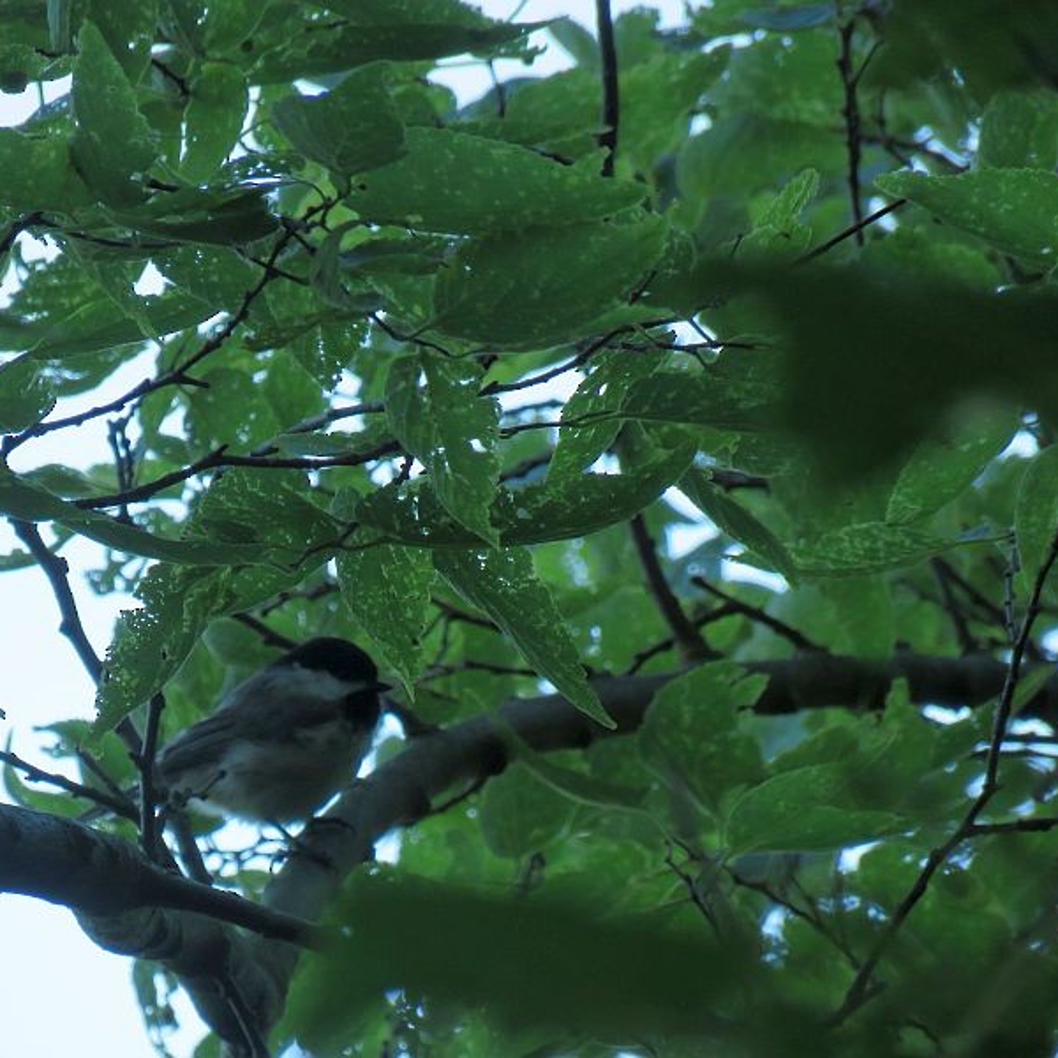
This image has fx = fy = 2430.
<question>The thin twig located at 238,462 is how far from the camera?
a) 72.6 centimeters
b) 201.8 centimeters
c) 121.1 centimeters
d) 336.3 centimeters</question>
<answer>a</answer>
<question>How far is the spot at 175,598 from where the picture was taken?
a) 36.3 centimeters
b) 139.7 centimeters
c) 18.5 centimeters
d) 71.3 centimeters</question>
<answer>d</answer>
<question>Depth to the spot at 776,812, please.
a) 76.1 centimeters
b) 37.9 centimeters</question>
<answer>a</answer>
